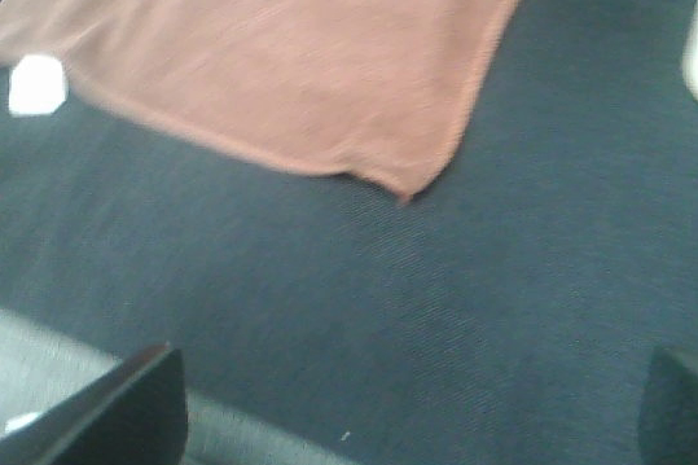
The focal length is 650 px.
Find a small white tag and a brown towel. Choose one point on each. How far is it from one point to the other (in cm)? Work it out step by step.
Small white tag: pixel (38, 78), depth ≈ 40.7 cm
Brown towel: pixel (316, 55), depth ≈ 38.9 cm
Gap across the image ≈ 17.5 cm
Depth gap = 40.7 − 38.9 = 1.8 cm
Total distance = √(gap across the image² + depth gap²) = √(17.5² + 1.8²) = 17.6 cm
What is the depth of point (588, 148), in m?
0.35
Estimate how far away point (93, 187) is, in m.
0.38
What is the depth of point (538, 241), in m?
0.34
